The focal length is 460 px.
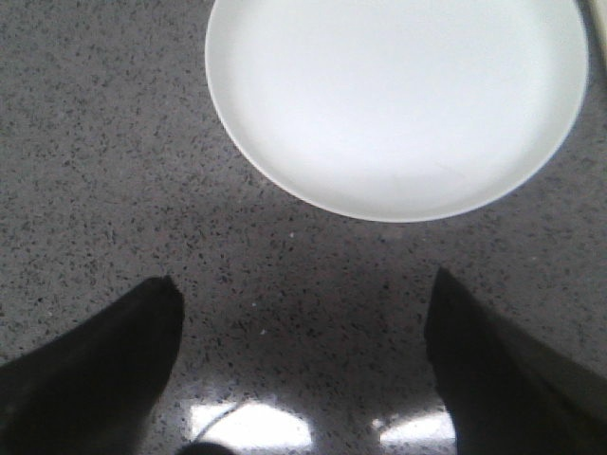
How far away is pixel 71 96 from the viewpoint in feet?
0.85

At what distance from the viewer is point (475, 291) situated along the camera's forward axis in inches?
8.39

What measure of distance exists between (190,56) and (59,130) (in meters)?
0.08

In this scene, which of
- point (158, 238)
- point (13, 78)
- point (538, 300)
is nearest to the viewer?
point (538, 300)

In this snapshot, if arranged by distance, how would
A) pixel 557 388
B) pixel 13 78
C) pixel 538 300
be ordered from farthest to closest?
1. pixel 13 78
2. pixel 538 300
3. pixel 557 388

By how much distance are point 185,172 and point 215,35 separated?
0.07 metres

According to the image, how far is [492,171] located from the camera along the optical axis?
225mm

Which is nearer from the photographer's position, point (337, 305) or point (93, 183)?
point (337, 305)

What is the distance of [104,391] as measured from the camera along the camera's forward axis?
0.08 m

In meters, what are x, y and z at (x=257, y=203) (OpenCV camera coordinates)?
(-0.024, -0.002, 0.233)

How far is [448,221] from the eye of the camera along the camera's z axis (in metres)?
0.22

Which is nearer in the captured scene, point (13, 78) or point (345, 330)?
point (345, 330)

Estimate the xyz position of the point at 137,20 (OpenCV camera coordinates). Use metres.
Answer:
(-0.096, -0.107, 0.270)

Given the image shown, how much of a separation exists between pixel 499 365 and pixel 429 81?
0.19m

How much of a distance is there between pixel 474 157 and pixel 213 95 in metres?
0.13

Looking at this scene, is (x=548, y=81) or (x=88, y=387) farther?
(x=548, y=81)

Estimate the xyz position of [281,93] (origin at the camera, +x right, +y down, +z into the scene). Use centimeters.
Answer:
(-1.2, -6.0, 24.8)

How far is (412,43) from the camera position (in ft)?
0.82

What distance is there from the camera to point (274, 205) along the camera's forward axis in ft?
0.76

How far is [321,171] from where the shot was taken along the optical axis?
23.1 cm

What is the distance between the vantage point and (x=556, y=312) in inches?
8.19

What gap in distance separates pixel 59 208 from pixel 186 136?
7.4cm

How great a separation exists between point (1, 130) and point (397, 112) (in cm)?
21.4
